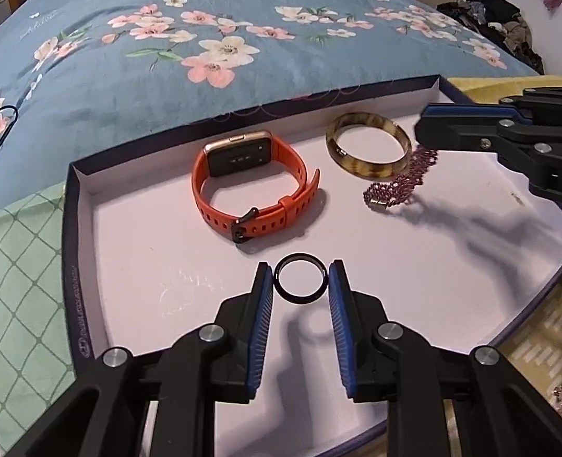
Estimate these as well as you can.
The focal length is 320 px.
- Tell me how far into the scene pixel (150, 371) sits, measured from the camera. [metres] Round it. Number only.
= 0.07
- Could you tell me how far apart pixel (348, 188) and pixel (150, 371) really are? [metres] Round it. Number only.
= 0.16
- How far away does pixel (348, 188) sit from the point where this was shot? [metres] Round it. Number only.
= 0.20
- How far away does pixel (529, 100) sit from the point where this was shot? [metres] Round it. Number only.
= 0.12
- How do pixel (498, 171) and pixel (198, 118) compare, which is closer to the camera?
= pixel (498, 171)
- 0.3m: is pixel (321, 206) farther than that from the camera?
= Nope
